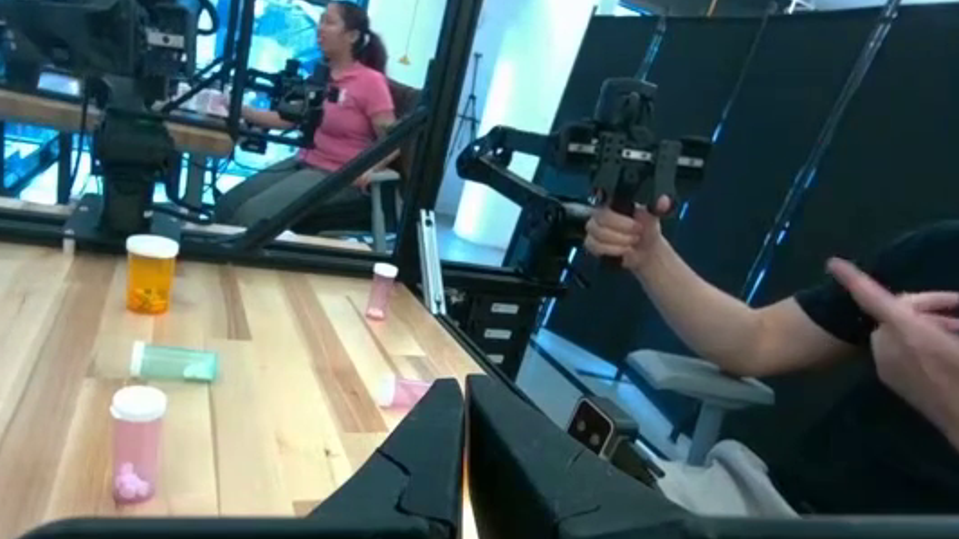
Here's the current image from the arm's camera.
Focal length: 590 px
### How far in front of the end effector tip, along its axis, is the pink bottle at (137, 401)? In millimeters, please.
181 mm

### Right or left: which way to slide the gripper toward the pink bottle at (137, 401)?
Left

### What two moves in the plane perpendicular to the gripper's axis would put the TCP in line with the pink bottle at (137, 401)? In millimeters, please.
Left 157 mm, down 104 mm

